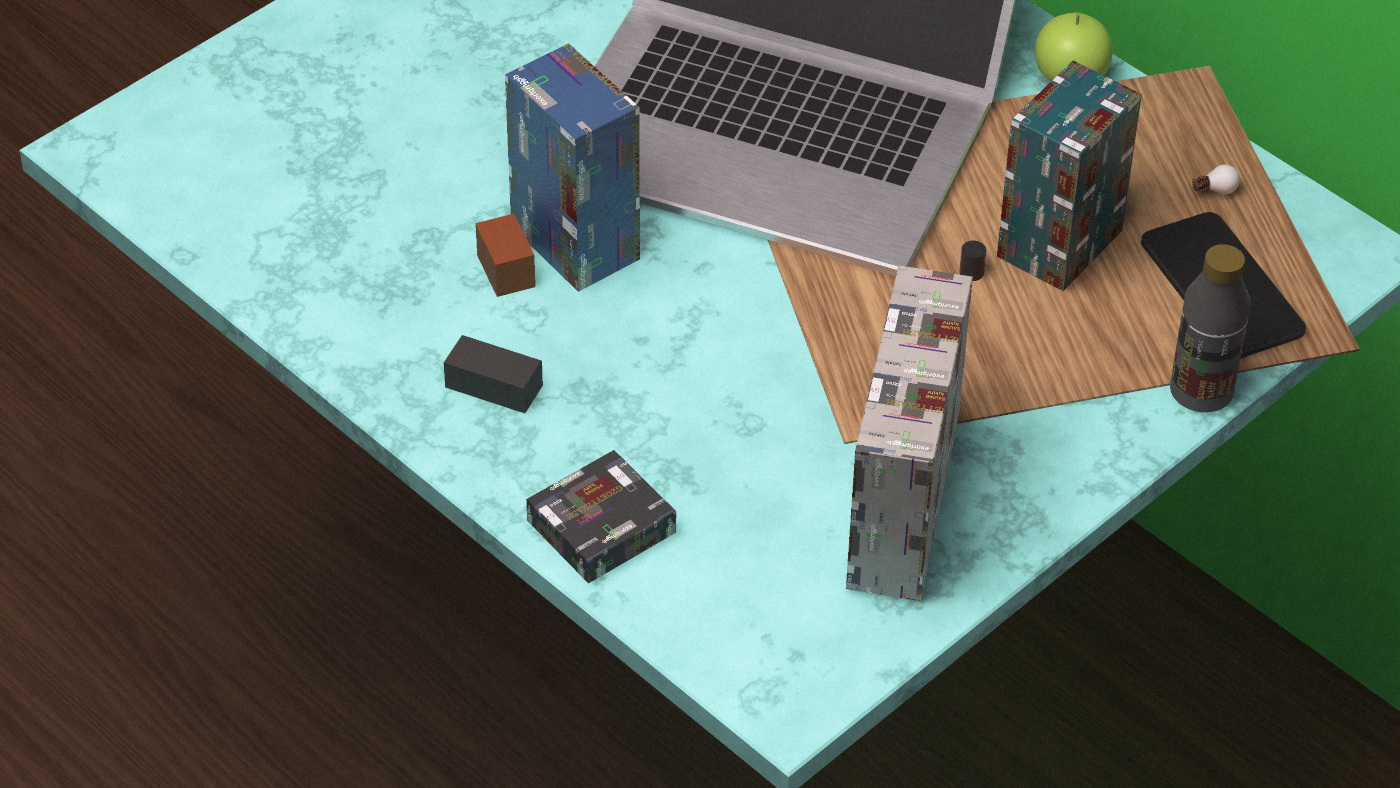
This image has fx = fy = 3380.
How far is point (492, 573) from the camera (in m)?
3.681
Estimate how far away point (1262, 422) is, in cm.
348.0
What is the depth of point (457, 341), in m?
2.675
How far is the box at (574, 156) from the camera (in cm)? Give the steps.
Actual size ≈ 20.0 cm
Edges: (570, 45), (580, 290)
Size in the image = sqrt((580 - 570)^2 + (290 - 45)^2) = 245 px
Distance = focal length * actual size / size in the image = 3380 * 20.0 / 245 = 275.9 cm
